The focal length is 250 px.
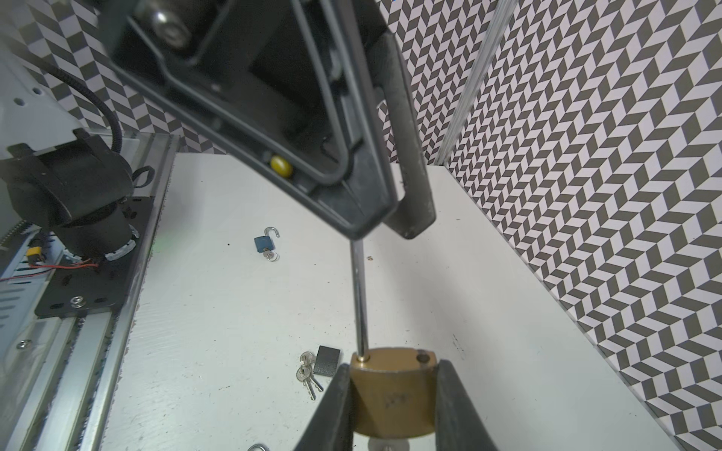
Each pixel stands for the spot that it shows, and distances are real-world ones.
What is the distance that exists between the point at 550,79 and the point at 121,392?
0.838 metres

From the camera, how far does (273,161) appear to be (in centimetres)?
6.7

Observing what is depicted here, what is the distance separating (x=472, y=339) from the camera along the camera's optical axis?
41.4 cm

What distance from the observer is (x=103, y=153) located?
271mm

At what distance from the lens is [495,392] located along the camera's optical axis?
36.3 centimetres

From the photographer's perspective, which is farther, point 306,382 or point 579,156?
point 579,156

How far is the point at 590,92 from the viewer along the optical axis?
1.580 feet

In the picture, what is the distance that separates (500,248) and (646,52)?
396mm

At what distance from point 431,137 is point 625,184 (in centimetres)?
50.3

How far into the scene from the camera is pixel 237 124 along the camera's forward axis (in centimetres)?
6.6

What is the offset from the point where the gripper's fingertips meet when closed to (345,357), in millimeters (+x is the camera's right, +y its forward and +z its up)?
(-56, 243, -99)

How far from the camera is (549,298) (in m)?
0.531

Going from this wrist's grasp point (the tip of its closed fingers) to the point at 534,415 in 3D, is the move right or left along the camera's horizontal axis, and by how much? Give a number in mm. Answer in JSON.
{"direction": "right", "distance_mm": 208}

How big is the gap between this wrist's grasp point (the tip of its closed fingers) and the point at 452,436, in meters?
0.039

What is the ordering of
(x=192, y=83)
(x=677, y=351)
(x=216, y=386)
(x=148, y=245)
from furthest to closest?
(x=677, y=351)
(x=148, y=245)
(x=216, y=386)
(x=192, y=83)

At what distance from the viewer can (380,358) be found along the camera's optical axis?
0.085 metres

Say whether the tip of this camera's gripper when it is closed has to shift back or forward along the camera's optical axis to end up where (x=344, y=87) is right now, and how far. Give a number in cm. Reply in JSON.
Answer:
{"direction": "back", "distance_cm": 3.8}

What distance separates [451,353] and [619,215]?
1.270 feet

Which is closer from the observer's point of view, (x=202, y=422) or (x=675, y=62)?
(x=202, y=422)

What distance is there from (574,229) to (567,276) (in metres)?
0.094

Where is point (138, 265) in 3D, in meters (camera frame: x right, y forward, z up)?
(-0.336, 0.337, -0.033)

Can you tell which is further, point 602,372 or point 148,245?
point 602,372

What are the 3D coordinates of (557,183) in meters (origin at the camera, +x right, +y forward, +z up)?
(0.366, 0.545, 0.115)

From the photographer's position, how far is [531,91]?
1.920 ft

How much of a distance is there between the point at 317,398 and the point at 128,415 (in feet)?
0.591

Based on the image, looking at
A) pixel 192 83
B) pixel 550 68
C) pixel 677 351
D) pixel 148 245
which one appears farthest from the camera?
pixel 550 68

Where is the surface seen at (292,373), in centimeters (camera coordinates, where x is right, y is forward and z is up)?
(-11.8, 30.8, -15.5)
